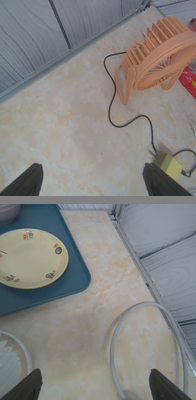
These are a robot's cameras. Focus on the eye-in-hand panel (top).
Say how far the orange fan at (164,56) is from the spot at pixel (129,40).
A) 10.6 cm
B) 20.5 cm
B)
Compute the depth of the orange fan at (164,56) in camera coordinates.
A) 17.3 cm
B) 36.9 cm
A)
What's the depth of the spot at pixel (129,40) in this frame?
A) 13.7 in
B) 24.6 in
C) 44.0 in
A)
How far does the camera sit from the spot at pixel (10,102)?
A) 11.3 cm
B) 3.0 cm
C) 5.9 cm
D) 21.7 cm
D)
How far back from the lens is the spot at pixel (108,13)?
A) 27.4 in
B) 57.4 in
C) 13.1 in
C)
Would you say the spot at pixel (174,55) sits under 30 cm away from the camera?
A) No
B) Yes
B)
